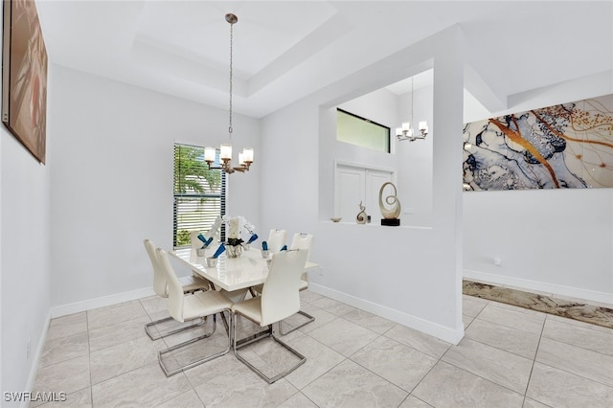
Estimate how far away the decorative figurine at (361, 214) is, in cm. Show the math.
Edges: (361, 201), (362, 224)
True span ≈ 30.6 cm
Span in the image = √((362 − 361)² + (224 − 201)²) = 23 px
Focal length ≈ 260 px
Distance = focal length × true span / span in the image = 260 × 30.6 / 23 = 345.9 cm
